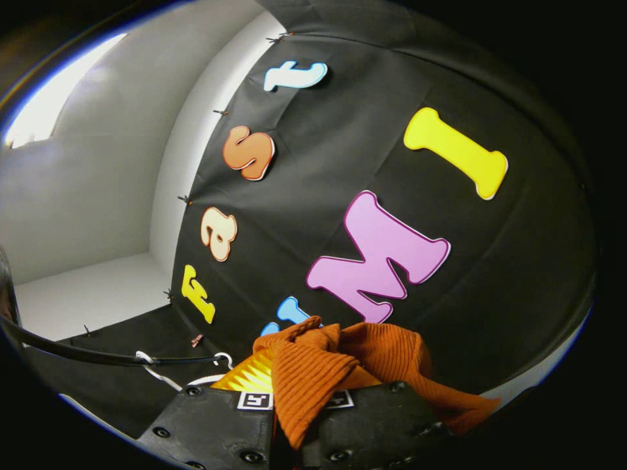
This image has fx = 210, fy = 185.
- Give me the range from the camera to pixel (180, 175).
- 133.9 cm.
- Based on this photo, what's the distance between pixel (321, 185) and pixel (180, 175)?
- 135.5 cm.
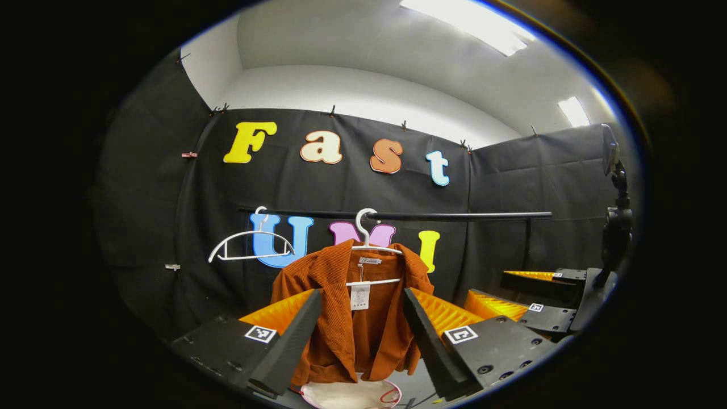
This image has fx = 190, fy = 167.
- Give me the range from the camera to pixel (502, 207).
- 89.0 cm.
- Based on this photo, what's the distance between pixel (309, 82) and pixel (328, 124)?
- 82.4 cm.
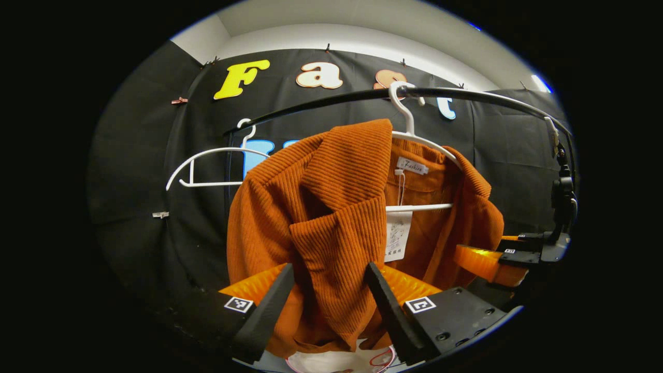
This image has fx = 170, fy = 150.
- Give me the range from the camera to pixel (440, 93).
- 15.1 cm.
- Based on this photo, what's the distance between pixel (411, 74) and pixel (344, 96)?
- 97.6 cm.
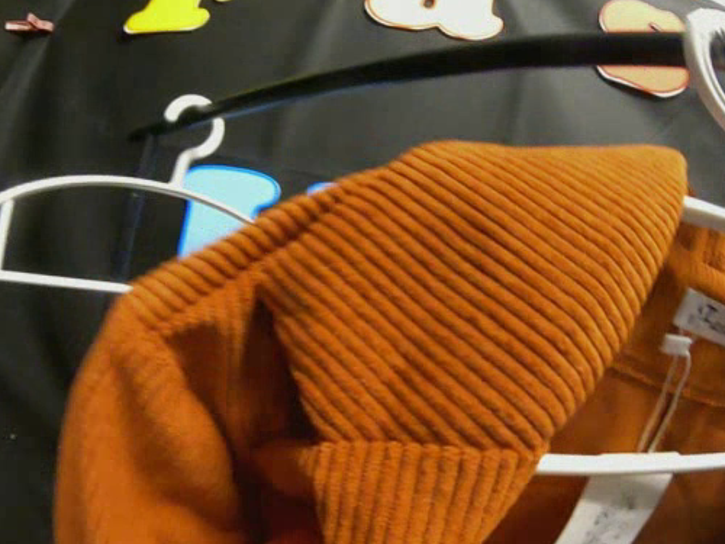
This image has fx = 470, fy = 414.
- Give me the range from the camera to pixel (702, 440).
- 14.2 cm.
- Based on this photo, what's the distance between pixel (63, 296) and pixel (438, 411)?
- 85.3 cm.
